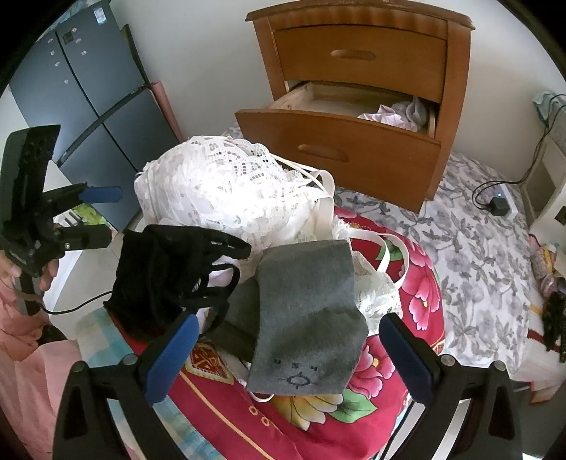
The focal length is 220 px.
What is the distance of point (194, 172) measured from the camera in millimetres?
171

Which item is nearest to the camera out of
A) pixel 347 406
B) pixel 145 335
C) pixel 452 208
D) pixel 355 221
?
pixel 145 335

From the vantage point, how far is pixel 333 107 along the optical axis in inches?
19.43

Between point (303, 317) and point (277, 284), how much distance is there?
0.110ft

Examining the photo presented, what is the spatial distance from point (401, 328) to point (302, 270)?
99 millimetres

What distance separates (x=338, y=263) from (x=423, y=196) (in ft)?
0.801

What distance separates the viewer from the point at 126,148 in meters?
1.093

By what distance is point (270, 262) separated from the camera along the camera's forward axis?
0.183 meters

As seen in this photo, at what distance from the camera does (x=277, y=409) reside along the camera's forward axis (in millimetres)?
176

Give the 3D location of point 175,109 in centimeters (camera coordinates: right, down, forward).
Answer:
(-88.7, -111.5, 130.8)

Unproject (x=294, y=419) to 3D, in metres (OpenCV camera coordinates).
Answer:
(0.008, 0.172, 0.169)

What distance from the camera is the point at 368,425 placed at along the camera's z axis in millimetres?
157

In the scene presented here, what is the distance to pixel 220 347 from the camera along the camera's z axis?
7.40 inches

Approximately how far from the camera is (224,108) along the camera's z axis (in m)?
1.109

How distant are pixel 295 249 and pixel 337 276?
0.045 m

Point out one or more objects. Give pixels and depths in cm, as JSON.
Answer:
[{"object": "red floral quilt", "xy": [417, 283], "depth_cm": 21.9}]

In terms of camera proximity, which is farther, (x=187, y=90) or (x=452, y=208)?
(x=187, y=90)

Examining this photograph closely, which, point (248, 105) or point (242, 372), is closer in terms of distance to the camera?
point (242, 372)
